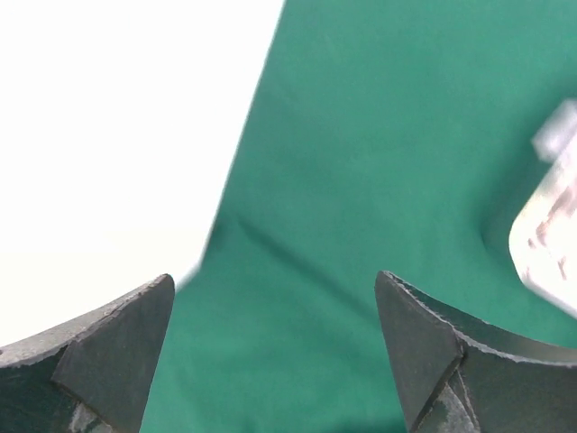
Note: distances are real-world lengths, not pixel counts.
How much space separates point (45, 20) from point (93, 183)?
9.9cm

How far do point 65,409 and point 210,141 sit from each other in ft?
0.62

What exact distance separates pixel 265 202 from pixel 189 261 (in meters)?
0.07

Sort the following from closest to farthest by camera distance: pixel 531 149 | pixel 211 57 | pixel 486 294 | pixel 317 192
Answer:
1. pixel 211 57
2. pixel 317 192
3. pixel 531 149
4. pixel 486 294

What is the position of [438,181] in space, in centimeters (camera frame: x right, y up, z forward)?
(11.2, 2.9, 27.3)

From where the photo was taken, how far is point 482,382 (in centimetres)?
6.7

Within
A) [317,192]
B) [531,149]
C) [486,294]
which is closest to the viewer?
[317,192]

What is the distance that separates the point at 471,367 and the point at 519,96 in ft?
0.88

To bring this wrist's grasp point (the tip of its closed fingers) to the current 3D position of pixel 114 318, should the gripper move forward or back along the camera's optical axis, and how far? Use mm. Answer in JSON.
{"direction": "back", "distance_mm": 52}

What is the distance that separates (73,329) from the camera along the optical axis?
0.09 metres

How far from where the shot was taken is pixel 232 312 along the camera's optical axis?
0.27m

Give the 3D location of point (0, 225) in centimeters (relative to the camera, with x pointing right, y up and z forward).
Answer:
(-19.5, -0.4, 23.0)

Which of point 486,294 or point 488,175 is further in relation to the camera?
point 486,294

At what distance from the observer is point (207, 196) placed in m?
0.25

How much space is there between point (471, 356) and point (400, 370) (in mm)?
50

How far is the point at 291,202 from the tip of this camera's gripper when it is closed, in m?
0.12

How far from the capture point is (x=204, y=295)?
264 millimetres

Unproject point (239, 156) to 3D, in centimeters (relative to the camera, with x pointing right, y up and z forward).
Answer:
(-3.8, 4.4, 24.4)

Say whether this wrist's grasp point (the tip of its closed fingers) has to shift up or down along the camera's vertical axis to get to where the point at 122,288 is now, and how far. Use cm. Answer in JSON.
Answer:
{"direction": "down", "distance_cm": 2.5}

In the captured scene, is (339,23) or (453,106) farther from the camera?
(453,106)

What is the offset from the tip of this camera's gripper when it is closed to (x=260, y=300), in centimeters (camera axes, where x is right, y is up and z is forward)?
(-1.8, -3.9, 12.4)

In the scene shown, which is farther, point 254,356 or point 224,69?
point 254,356

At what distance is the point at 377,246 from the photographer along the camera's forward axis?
27.7 centimetres

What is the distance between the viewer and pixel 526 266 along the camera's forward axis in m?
0.30

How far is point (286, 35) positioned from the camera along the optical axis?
230mm

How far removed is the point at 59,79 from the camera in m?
0.21
